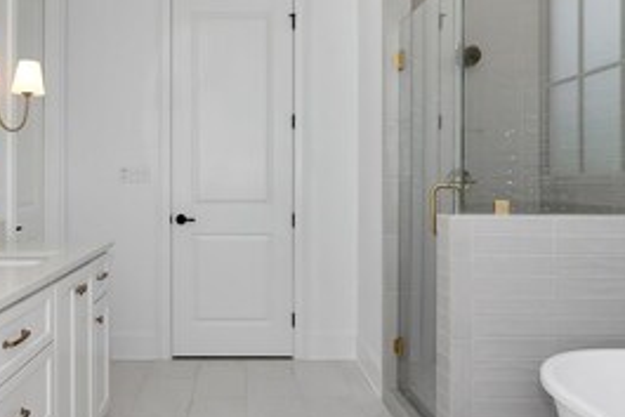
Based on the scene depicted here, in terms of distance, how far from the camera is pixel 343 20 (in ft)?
12.2

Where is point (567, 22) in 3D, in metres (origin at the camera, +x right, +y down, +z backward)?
(0.98, -0.75, -2.54)

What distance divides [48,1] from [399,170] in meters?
2.28

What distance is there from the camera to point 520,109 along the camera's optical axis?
245cm

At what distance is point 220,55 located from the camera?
3637 mm

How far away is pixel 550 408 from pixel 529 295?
408 mm

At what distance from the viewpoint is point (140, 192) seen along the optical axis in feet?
11.9

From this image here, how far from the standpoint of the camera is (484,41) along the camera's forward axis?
2448mm

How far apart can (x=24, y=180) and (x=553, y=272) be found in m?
2.60

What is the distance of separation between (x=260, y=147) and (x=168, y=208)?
2.23ft

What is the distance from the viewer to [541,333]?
90.2 inches

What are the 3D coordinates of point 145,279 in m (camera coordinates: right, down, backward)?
(-1.06, 0.43, -3.64)

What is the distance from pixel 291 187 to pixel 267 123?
0.42 metres

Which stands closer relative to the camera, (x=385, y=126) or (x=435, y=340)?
(x=435, y=340)

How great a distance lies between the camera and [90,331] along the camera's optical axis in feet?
7.31

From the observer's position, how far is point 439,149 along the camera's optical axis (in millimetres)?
2550

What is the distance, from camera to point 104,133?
3.57 m

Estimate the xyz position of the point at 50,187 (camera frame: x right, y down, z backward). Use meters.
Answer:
(-1.58, -0.13, -3.42)

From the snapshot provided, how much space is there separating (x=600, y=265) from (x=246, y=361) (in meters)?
2.14

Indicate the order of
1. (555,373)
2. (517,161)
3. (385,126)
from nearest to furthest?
(555,373) < (517,161) < (385,126)

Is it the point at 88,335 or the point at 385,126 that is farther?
the point at 385,126

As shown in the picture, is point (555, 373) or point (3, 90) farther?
point (3, 90)

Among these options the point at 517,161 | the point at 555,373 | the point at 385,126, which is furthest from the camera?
the point at 385,126
